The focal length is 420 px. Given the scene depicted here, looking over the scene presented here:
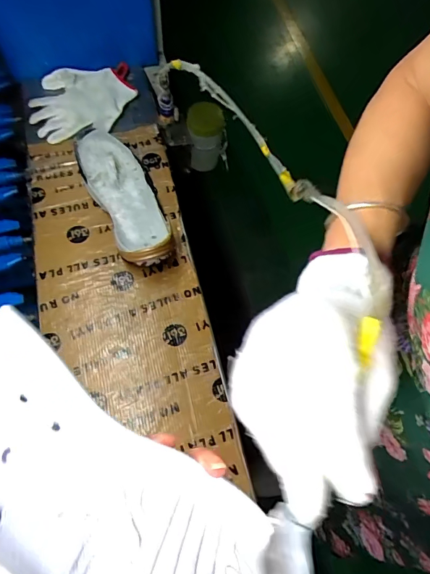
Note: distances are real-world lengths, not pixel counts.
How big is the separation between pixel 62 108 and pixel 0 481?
2.510 ft

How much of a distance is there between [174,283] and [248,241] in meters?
1.038

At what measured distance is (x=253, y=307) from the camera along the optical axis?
1730mm

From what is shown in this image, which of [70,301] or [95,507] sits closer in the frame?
[95,507]

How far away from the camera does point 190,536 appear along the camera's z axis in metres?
0.225

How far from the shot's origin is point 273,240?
5.482 feet

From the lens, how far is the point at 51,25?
0.833 meters

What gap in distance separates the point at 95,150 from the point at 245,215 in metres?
0.941

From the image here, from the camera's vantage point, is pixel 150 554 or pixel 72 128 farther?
pixel 72 128

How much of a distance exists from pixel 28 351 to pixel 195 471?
0.380 ft

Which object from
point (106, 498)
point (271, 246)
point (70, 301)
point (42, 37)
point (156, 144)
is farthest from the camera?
point (271, 246)

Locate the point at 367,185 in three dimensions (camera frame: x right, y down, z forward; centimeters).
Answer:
(12.6, -8.4, 34.6)

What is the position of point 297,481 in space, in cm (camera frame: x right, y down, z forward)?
(4.4, 10.4, 22.4)

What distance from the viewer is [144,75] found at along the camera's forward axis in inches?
34.24

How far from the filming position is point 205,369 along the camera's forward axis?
0.573 m

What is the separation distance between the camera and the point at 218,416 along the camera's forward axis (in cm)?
54.9

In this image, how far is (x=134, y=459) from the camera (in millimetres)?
215

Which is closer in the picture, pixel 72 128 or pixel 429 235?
pixel 429 235

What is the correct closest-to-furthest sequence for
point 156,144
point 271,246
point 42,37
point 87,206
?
point 87,206, point 156,144, point 42,37, point 271,246

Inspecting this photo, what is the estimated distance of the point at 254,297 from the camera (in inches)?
68.32

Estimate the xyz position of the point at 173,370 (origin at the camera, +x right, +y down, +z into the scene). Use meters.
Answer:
(-0.057, 0.114, 0.572)

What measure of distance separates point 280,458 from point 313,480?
0.021 metres

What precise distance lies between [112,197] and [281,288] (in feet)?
3.968
